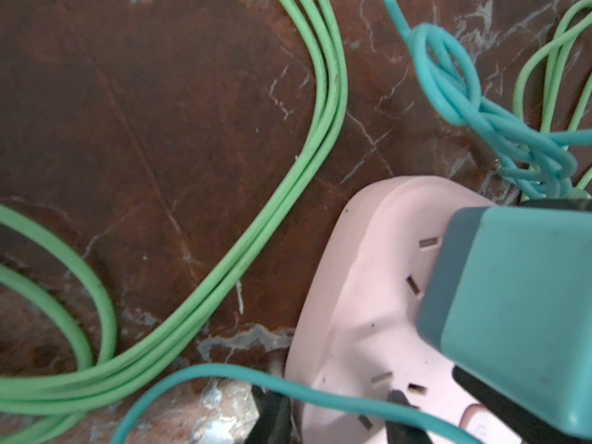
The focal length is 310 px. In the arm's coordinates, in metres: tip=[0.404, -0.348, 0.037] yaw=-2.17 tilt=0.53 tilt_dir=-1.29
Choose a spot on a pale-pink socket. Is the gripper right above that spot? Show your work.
Pale-pink socket: at (367, 322)
Going straight down, the gripper lands at: (335, 411)
Error right in the image ≈ 0.009 m
Error up in the image ≈ 0.026 m
Image right, in the arm's axes = (cos(yaw), sin(yaw)) = (cos(-2.17), sin(-2.17)) = (-0.564, -0.826)
Image up, in the arm's axes = (-sin(yaw), cos(yaw)) = (0.826, -0.564)
Move = error right × image right + error up × image up = 0.009 × (-0.564, -0.826) + 0.026 × (0.826, -0.564) = (0.016, -0.022) m
New position = tip + move = (0.404, -0.348) + (0.016, -0.022) = (0.420, -0.370) m
Length of the move = √(0.016² + (-0.022)²) = 0.027 m
Lined up (within 0.02 m)? 0.027 ≥ 0.02, so no
